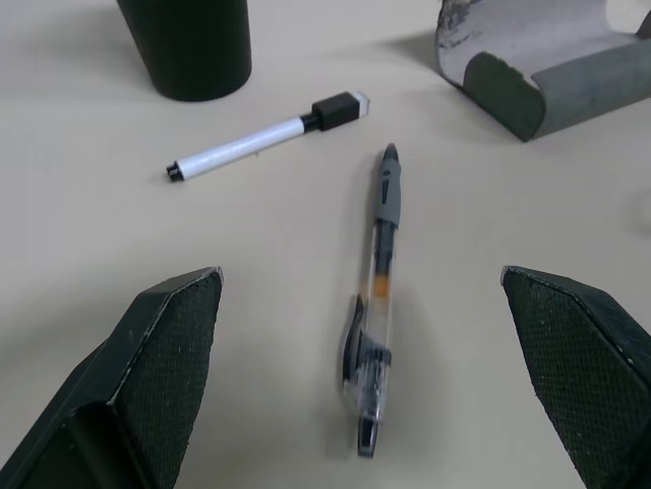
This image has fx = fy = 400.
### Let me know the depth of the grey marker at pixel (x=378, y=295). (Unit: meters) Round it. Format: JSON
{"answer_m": 0.15}

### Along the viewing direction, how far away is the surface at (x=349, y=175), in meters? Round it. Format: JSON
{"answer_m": 0.19}

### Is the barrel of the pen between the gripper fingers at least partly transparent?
Yes, part of the pen's barrel is transparent.

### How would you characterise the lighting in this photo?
Soft and rather dim, with diffuse shadows.

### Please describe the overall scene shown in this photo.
A pen and a marker lie on a pale, plain surface between two dark, textured gripper fingers. The base of a dark, round object is visible at the upper left, and a grey, curved, open object with a worn interior rests at the upper right.

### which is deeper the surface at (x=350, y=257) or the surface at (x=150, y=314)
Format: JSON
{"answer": "surface at (x=350, y=257)"}

